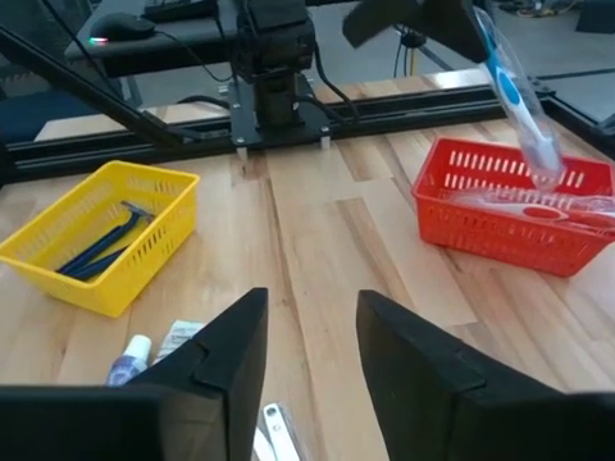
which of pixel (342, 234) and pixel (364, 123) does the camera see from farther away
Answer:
Pixel (364, 123) is more distant.
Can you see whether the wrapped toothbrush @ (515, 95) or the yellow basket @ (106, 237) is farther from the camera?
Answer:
The yellow basket is the farther one.
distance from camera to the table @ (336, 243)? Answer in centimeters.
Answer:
It's 39.6 cm away.
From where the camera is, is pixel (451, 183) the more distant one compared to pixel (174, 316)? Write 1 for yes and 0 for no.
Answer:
1
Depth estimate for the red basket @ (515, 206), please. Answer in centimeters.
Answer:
Estimated at 36.1 cm.
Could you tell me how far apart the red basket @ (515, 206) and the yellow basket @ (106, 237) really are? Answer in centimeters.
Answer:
My estimate is 37.5 cm.
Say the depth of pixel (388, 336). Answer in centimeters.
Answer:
Depth: 8.4 cm.
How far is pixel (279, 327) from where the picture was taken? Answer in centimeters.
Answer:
Approximately 32.4 cm.
